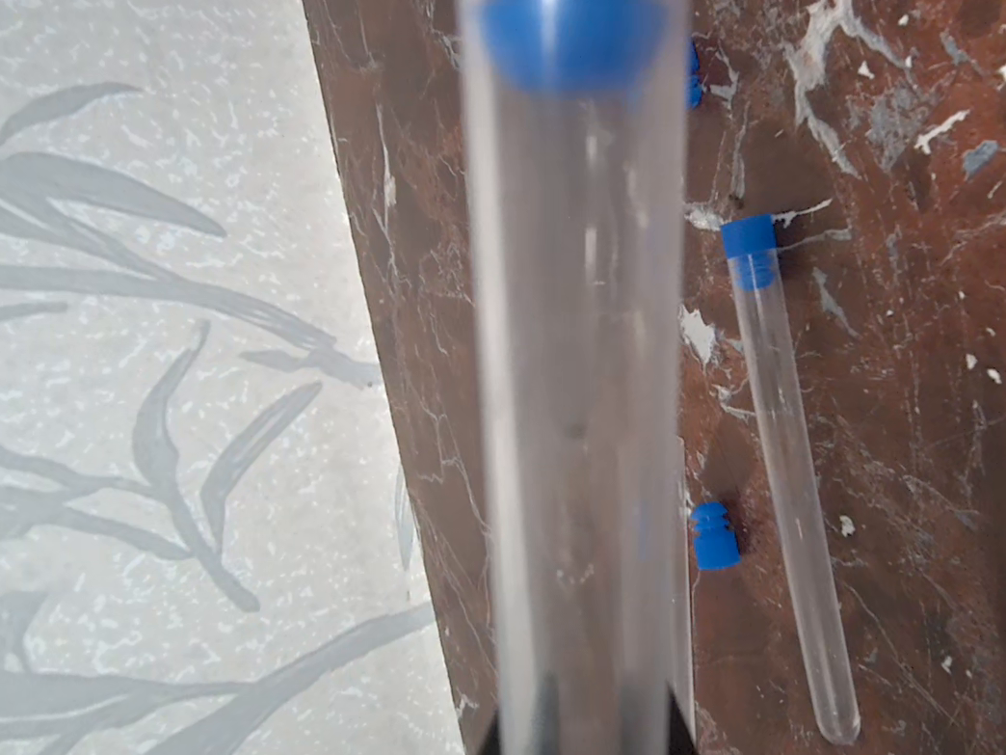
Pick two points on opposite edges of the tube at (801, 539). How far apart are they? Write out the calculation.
Physical size: about 16.1 cm
Edges: (745, 218), (838, 743)
Apparent size = sqrt((838 - 745)^2 + (743 - 218)^2) = 533 px
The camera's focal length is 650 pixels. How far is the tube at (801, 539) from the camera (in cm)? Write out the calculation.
Distance = focal length * physical size / apparent size = 650 * 16.1 / 533 = 19.6 cm
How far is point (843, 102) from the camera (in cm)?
17.9
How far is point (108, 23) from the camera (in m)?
0.50
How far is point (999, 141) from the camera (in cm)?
15.0
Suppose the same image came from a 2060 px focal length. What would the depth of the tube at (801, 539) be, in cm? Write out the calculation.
Distance = focal length * physical size / apparent size = 2060 * 16.1 / 533 = 62.2 cm
